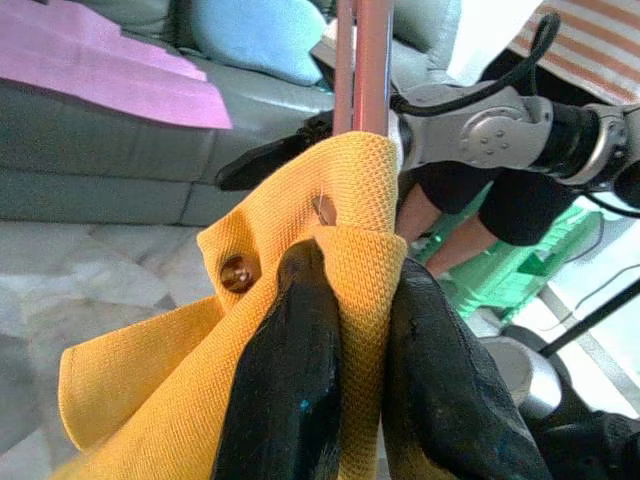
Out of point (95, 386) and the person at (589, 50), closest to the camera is point (95, 386).
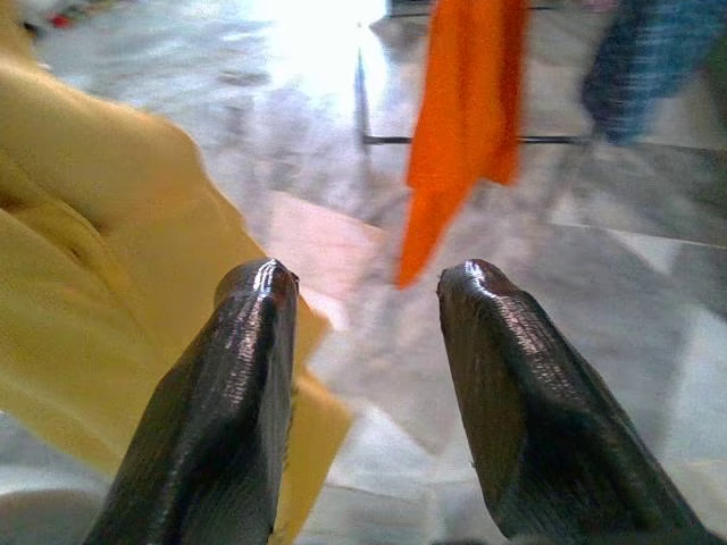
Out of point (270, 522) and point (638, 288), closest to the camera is point (270, 522).
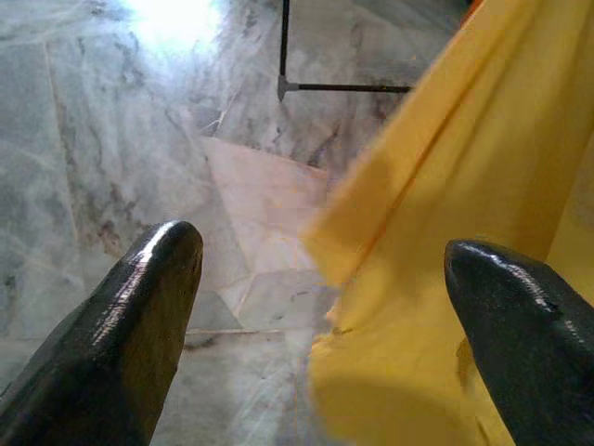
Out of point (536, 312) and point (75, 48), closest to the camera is point (536, 312).
